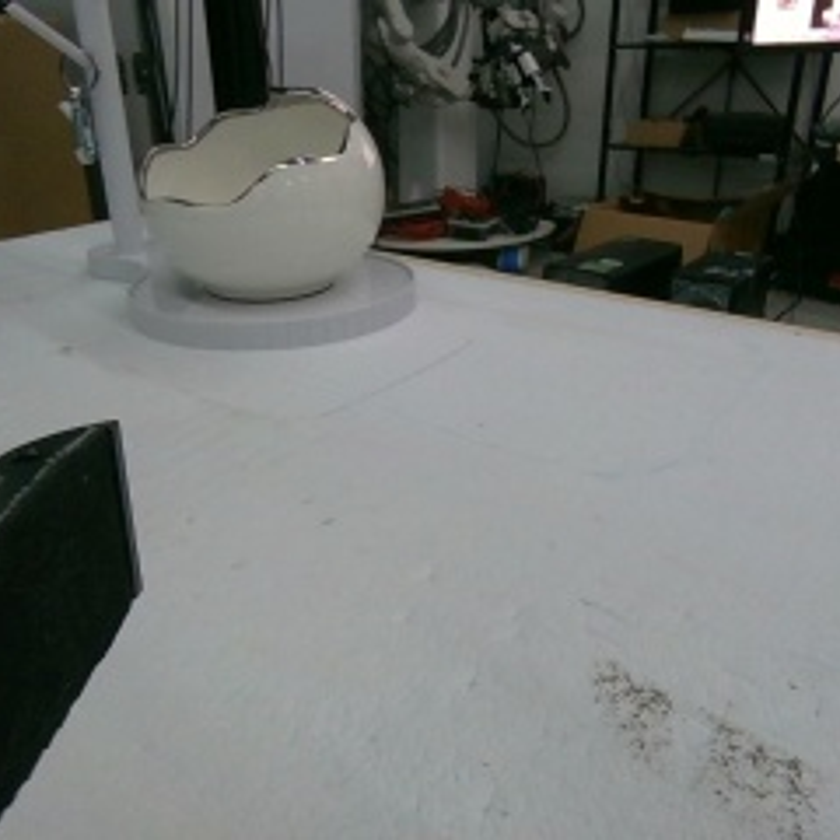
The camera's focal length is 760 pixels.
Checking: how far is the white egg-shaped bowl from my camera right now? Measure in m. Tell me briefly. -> About 0.367 m.
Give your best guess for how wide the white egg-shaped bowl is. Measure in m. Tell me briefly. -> Maybe 0.125 m.
